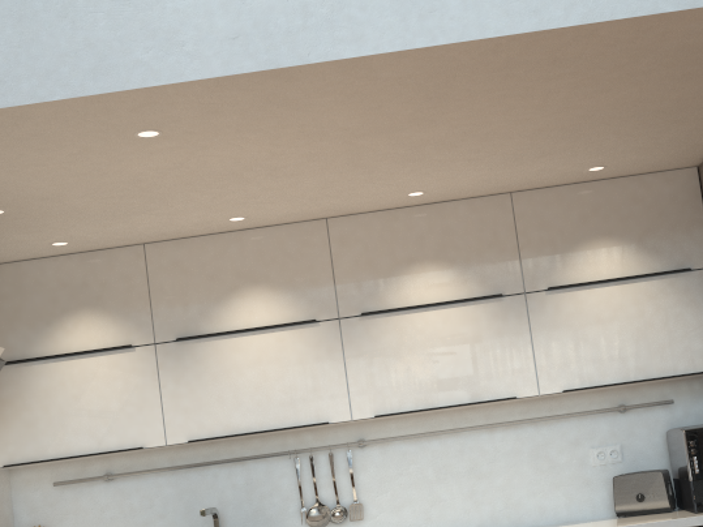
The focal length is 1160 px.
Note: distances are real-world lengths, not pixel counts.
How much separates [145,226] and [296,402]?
1034 millimetres

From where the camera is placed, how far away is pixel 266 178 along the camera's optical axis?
4551 millimetres

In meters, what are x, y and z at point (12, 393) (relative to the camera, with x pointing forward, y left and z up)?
(5.42, 1.56, -0.60)

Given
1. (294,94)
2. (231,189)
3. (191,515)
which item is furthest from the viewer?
(191,515)

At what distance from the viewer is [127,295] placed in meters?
5.44

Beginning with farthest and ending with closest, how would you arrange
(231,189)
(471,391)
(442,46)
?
1. (471,391)
2. (231,189)
3. (442,46)

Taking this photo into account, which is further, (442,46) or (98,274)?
(98,274)

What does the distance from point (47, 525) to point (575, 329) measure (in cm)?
271

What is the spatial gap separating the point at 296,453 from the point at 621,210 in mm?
1906

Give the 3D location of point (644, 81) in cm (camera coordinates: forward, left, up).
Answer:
(388, -98, 61)

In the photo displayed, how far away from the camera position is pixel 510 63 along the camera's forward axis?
3533 millimetres

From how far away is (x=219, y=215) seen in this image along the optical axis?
5.10 meters

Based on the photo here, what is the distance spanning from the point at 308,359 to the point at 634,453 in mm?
1613

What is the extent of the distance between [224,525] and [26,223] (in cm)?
174

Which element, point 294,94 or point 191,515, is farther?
point 191,515

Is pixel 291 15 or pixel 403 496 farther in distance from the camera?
pixel 403 496

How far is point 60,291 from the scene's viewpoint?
18.0 feet

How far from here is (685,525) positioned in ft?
15.6

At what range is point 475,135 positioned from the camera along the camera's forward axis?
4290mm

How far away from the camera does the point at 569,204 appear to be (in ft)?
17.4

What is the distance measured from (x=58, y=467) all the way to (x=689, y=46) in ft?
12.0

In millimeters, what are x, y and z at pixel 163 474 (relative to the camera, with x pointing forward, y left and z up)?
(5613, 909, -1022)

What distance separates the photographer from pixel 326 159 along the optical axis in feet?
14.4
